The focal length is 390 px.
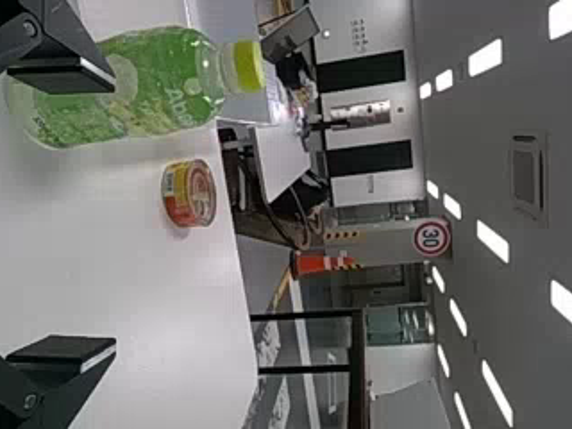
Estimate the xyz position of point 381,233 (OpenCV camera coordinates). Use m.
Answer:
(2.194, 0.428, 8.854)

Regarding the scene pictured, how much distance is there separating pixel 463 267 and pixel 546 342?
322.3 cm

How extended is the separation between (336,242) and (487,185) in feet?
13.618

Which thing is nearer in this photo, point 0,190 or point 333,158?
point 0,190

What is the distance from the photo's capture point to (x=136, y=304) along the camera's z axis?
0.349m

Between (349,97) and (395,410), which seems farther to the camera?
(349,97)

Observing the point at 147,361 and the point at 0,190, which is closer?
the point at 0,190

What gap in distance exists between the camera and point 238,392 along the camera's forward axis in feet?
1.868

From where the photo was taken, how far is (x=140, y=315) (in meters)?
0.353

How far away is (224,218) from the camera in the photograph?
1.916ft

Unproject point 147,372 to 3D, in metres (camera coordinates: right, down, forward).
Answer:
(-0.126, 0.144, 0.355)

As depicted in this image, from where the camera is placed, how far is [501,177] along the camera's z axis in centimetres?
489.8

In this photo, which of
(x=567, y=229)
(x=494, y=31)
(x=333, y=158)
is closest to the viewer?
(x=567, y=229)

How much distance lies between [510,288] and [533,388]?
1192 mm

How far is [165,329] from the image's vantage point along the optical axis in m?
0.392

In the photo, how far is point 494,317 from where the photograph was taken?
18.526 feet

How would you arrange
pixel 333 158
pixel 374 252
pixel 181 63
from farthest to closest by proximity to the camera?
pixel 333 158 > pixel 374 252 > pixel 181 63

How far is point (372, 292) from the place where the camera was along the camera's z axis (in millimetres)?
11698

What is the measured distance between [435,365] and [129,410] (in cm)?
1214.9

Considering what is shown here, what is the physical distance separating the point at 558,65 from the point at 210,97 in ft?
13.574

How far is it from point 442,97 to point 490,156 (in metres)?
2.828

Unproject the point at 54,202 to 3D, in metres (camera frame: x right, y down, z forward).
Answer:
(-0.158, -0.008, 0.268)

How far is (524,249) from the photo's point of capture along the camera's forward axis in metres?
4.399
